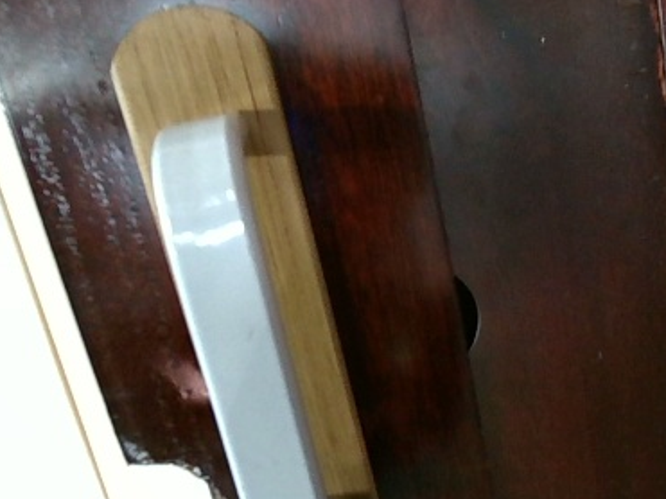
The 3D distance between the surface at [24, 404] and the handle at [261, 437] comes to 18.9 centimeters.
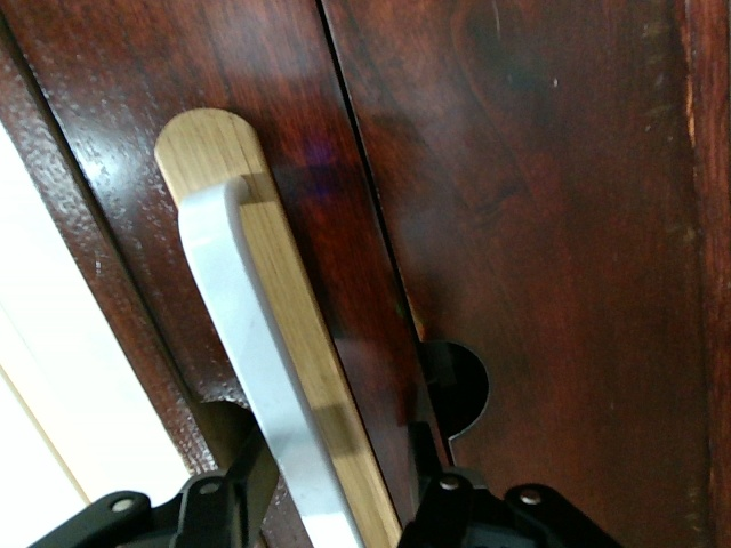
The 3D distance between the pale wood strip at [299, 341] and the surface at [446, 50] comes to 9.7 centimeters.
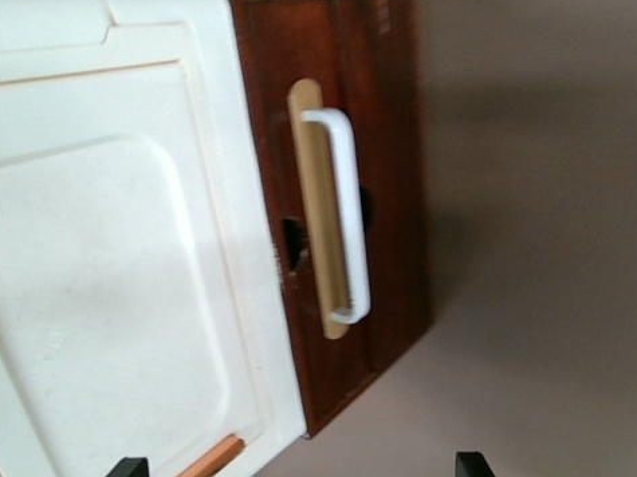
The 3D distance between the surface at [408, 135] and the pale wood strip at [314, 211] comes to 14.2 centimeters.
